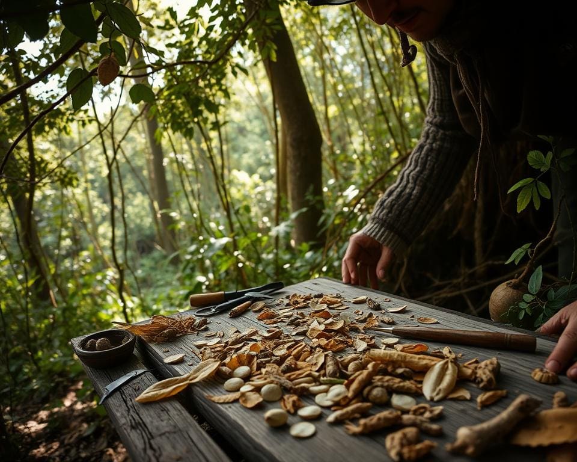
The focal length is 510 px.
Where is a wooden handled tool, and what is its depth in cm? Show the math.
Location: (466, 337)
Edge pixels: (371, 328), (535, 344)
Apparent size = √((535 - 371)² + (344 - 328)²) = 165 px
True size ≈ 23.7 cm
Distance from the camera = focal length × true size / apparent size = 510 × 23.7 / 165 = 73.3 cm
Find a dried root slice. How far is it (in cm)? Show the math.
Location: (492, 427)
Edge pixels: (452, 452), (539, 399)
Apparent size = √((539 - 452)² + (452 - 399)²) = 102 px
True size ≈ 10.6 cm
Distance from the camera = focal length × true size / apparent size = 510 × 10.6 / 102 = 53.0 cm
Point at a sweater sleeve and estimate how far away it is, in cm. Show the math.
Location: (424, 166)
Edge pixels: (393, 251), (448, 64)
Apparent size = √((448 - 393)² + (251 - 64)²) = 195 px
True size ≈ 40.8 cm
Distance from the camera = focal length × true size / apparent size = 510 × 40.8 / 195 = 106.7 cm
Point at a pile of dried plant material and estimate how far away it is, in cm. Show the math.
Location: (165, 327)
Edge pixels: (113, 323), (206, 323)
Apparent size = 206 - 113 = 93 px
True size ≈ 15.9 cm
Distance from the camera = focal length × true size / apparent size = 510 × 15.9 / 93 = 87.2 cm
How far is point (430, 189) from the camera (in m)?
1.072
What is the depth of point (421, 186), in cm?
107.3
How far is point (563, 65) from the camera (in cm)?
79.8
